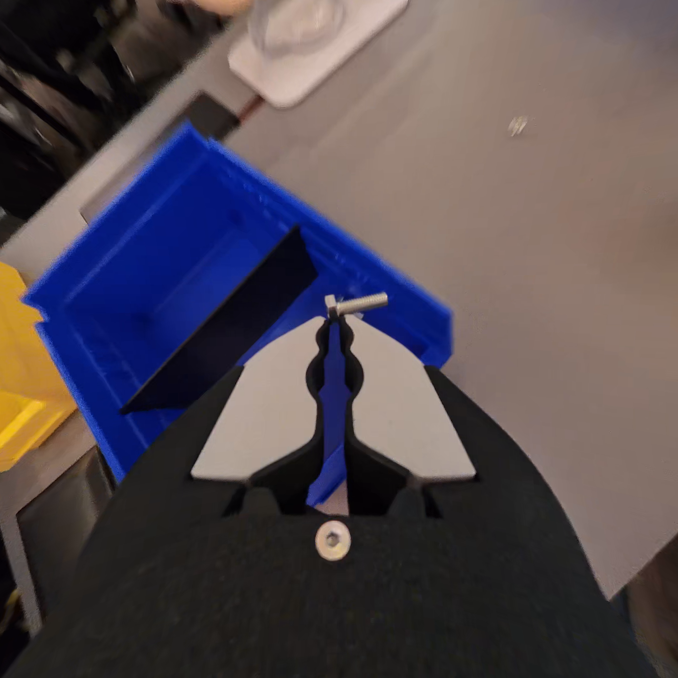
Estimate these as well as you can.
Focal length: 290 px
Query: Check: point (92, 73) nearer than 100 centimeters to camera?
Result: No.
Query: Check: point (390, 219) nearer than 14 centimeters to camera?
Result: No.
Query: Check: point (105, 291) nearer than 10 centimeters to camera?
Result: No.
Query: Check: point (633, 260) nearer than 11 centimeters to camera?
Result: No.
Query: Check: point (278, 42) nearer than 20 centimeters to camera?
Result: No.
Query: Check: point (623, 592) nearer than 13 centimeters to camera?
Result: No.
